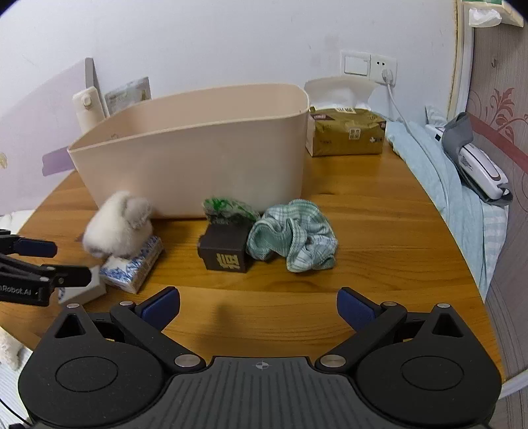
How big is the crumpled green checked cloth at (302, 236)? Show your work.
True span ≈ 8.3 cm
Edge pixels: (251, 228), (338, 243)
Apparent span = √((338 - 251)² + (243 - 228)²) = 88 px
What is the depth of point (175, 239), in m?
0.269
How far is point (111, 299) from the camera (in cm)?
21.0
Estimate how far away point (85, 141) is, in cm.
26.3
